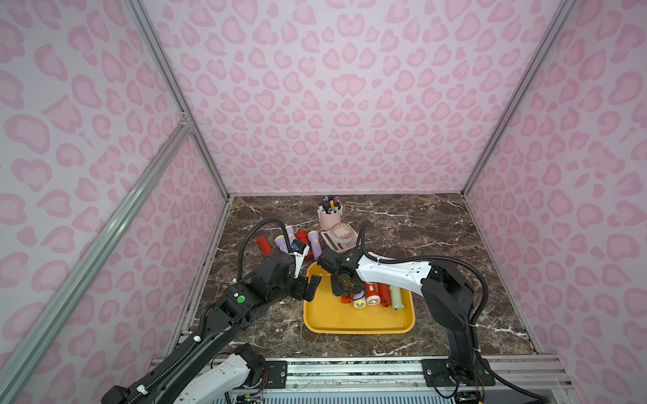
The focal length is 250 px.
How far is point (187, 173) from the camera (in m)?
0.980
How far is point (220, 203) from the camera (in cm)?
124.4
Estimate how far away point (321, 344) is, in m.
0.807
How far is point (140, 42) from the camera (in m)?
0.734
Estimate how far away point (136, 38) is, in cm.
72.1
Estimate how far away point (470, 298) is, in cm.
52.3
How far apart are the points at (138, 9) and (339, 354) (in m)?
1.149
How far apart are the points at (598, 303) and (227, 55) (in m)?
1.291
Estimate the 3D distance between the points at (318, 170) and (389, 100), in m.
0.419
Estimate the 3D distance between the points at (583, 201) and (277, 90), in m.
1.004
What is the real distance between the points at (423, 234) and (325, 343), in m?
0.593
